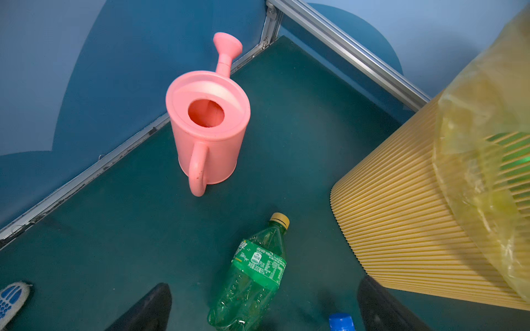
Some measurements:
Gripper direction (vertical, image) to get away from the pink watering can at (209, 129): down.
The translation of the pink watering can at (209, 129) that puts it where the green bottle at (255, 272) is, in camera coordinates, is 49 mm right, 157 mm down and 32 mm forward.
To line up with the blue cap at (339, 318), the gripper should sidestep right.
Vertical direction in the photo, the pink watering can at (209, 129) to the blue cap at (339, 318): down.
